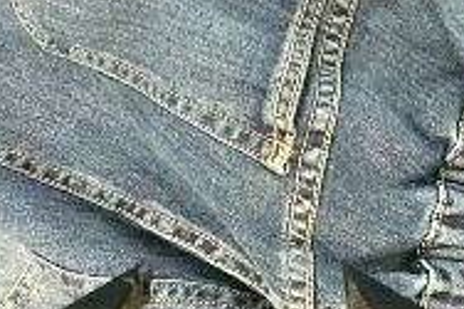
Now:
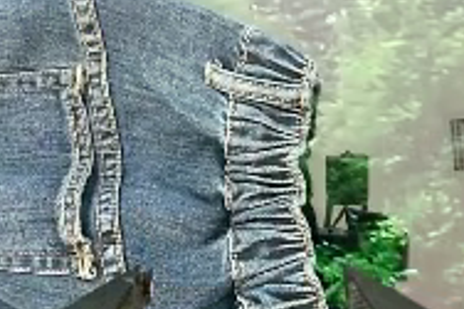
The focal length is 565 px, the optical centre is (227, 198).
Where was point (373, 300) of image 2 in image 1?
on the gripper
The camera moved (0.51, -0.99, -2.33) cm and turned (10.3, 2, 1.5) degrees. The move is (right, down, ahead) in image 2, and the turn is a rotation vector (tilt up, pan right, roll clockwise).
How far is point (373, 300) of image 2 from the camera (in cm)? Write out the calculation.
Same point in image 1: it moves with the camera, so can't triangulate
Depth ≈ 13.2 cm
